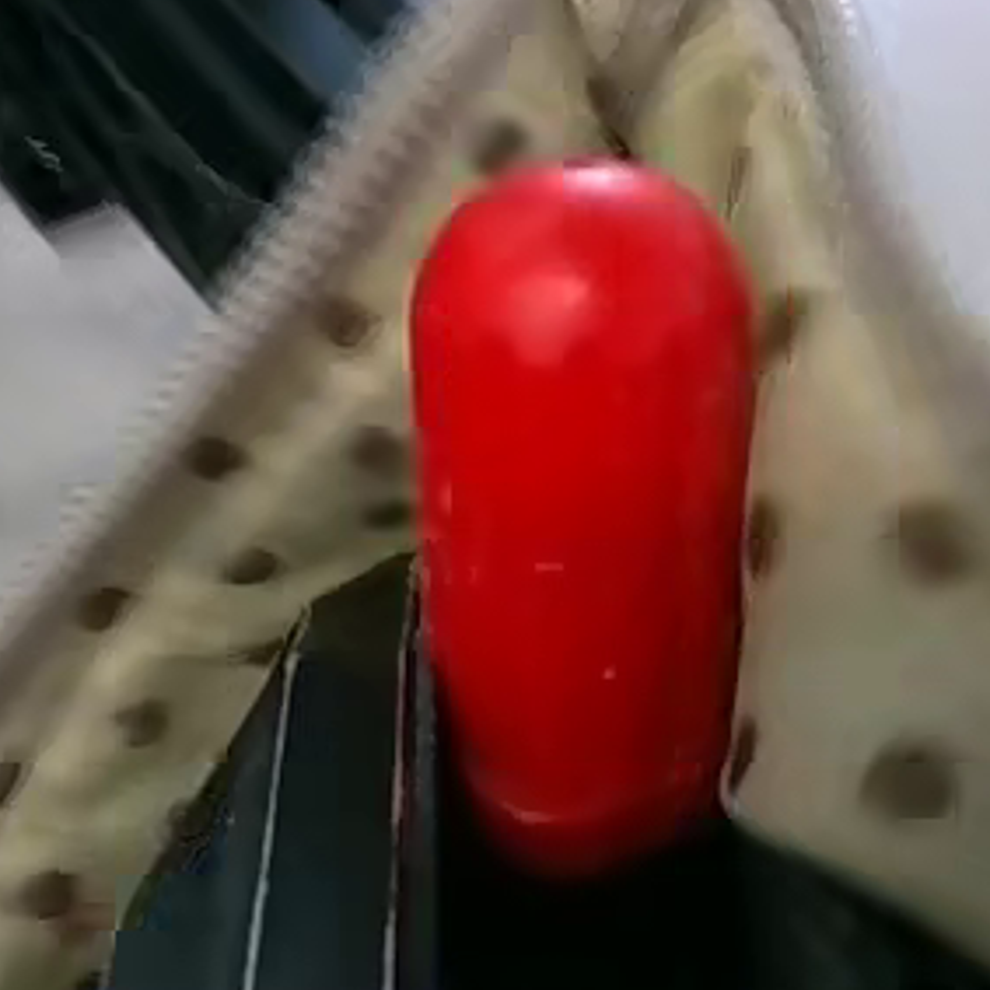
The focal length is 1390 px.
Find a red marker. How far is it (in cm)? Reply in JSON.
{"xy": [578, 299], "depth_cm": 6.2}
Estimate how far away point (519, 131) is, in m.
0.081
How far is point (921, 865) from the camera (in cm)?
6.1
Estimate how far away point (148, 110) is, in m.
0.105
